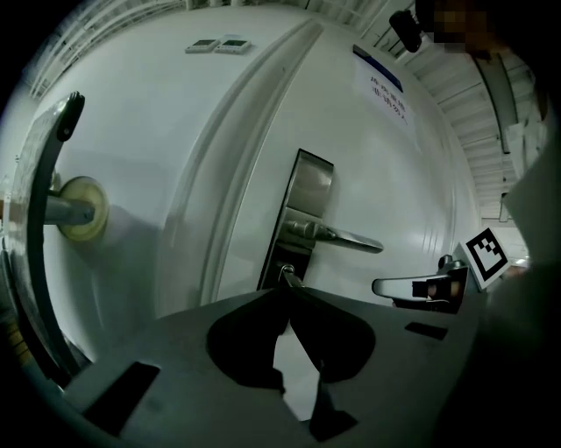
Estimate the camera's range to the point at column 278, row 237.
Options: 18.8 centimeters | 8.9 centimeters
18.8 centimeters
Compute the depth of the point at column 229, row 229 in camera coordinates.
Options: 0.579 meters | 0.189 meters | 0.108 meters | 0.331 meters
0.189 meters
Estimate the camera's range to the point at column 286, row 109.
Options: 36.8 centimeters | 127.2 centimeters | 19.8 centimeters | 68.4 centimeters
19.8 centimeters
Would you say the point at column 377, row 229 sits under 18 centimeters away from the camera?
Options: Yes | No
No
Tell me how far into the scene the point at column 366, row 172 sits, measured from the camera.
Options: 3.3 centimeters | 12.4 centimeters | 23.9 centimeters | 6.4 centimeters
23.9 centimeters
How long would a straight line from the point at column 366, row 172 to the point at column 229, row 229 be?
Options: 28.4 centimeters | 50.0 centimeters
28.4 centimeters
